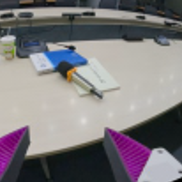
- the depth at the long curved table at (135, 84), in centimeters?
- 80.2 centimeters
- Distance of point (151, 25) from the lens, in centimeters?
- 267.3 centimeters
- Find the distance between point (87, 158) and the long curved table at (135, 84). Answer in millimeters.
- 830 millimeters
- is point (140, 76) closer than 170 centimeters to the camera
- yes
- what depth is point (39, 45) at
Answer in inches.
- 36.4 inches
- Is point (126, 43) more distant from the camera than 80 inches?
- no
